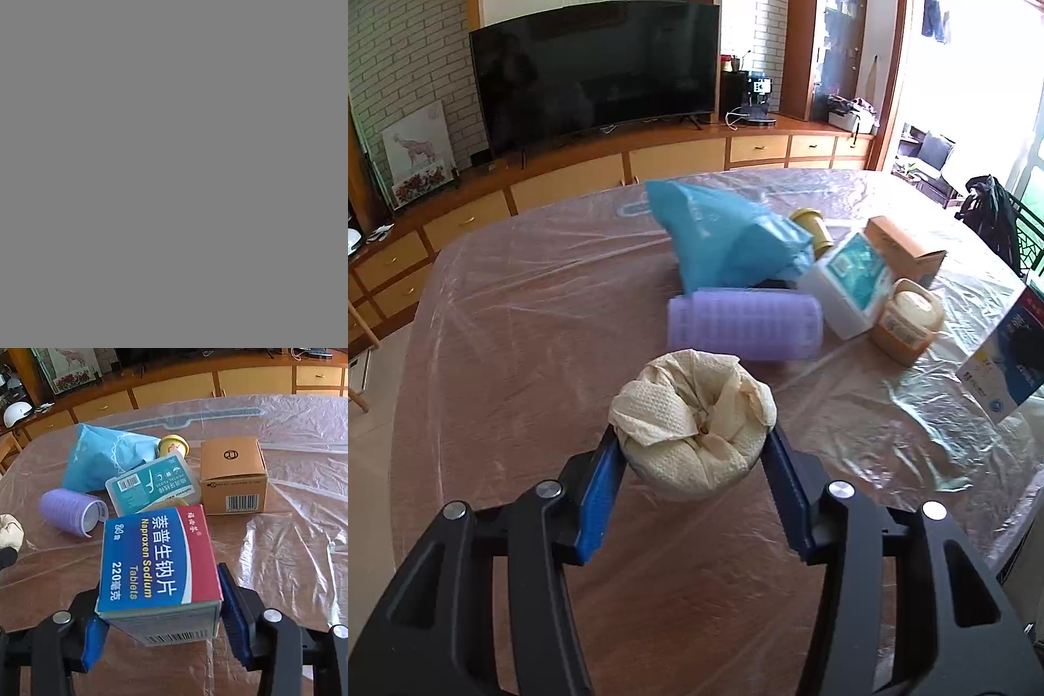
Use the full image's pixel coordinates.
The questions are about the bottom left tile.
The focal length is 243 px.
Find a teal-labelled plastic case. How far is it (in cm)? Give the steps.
Position in the image: (154, 486)
Endpoints: (114, 508), (191, 473)
Apparent span = sqrt((191 - 114)^2 + (508 - 473)^2) = 85 px
Physical span: about 7.8 cm
Depth = focal length * physical span / apparent span = 243 * 7.8 / 85 = 22.3 cm
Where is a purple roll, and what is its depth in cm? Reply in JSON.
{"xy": [71, 514], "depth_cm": 22.4}
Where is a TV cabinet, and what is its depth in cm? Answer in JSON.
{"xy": [179, 385], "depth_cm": 145.0}
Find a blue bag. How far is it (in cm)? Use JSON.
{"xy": [104, 456], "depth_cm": 25.5}
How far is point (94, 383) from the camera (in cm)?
163.4
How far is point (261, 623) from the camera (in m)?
0.072
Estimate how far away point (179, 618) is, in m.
0.084
